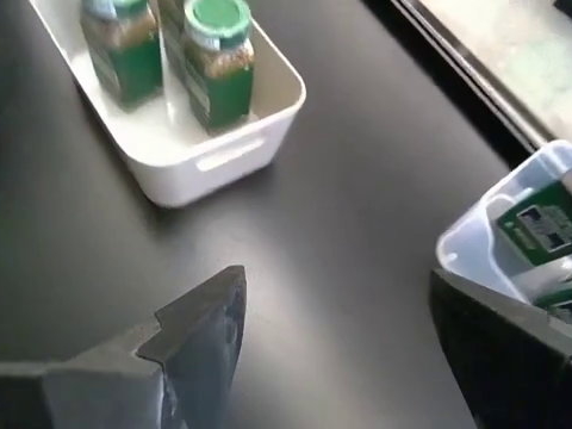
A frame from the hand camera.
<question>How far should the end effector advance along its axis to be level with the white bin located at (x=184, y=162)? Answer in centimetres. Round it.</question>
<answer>15 cm</answer>
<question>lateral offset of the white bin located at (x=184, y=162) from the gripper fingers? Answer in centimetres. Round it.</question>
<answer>9 cm left</answer>
